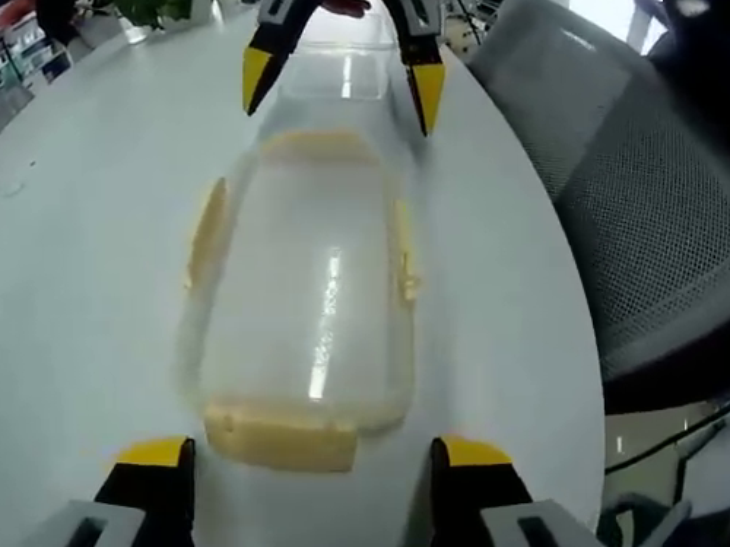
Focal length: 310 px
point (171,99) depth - 26.3 centimeters
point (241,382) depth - 12.7 centimeters
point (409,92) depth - 27.7 centimeters
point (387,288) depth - 15.9 centimeters
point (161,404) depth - 11.5 centimeters
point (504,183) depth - 21.5 centimeters
